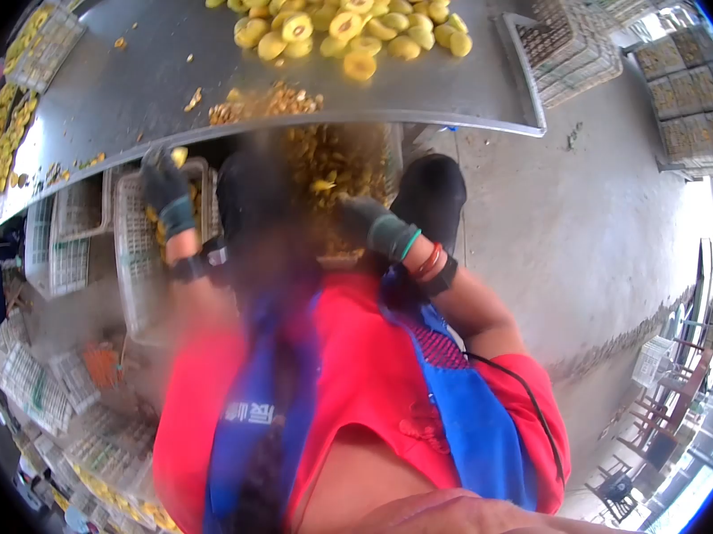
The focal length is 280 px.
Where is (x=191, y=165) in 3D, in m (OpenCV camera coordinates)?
(-0.435, -0.261, 0.588)

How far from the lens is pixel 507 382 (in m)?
0.24

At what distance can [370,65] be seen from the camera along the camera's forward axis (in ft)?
1.47

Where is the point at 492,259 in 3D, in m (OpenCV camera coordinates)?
(0.530, -0.026, 0.975)

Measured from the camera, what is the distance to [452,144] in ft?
2.97

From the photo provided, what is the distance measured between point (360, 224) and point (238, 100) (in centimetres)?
38.4

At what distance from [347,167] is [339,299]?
46.2 cm

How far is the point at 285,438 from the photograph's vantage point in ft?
0.56

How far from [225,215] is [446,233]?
0.40 metres

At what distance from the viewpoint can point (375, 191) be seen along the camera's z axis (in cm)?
77.5

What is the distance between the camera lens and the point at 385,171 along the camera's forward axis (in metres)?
0.75

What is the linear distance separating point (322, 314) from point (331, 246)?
492 millimetres

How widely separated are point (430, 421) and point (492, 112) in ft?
2.08

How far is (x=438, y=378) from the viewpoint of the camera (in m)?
0.25

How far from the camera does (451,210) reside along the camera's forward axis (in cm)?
46.9

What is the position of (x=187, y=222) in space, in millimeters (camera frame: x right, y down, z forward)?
(-243, -62, 335)

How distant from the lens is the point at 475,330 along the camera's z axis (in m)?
0.37

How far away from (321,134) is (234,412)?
0.70 m
